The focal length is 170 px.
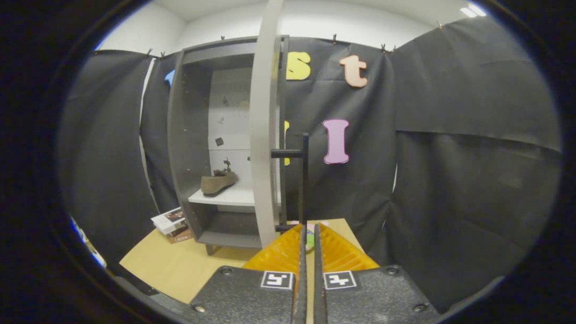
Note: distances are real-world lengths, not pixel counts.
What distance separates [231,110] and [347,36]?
271 millimetres

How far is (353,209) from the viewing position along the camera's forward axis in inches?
12.81

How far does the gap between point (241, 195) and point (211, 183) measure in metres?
0.032

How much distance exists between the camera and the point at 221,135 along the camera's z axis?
18.8 cm

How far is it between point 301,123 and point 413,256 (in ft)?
1.137

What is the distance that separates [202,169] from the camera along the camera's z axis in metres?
0.178

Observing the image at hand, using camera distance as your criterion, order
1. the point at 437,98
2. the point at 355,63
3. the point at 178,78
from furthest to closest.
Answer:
the point at 355,63 > the point at 437,98 > the point at 178,78

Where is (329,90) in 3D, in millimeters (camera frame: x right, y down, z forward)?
(67, -141, 267)

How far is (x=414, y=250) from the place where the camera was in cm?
20.8

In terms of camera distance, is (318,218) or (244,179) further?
(318,218)

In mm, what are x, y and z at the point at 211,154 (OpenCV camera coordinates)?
(-91, -10, 193)

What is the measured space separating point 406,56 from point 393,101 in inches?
4.22

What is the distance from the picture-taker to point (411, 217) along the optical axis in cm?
23.8

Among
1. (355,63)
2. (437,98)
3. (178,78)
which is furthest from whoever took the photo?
(355,63)

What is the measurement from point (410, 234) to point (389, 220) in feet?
0.235

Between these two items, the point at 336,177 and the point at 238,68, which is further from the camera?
the point at 336,177

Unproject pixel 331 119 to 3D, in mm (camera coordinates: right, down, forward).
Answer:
(72, -83, 278)

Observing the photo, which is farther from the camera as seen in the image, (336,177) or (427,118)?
(336,177)

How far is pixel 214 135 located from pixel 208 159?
3.3cm

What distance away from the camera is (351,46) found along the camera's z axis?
0.237 metres

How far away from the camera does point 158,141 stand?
0.265 metres

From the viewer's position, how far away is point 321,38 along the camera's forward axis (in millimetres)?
235

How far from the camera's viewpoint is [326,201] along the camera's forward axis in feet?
1.054
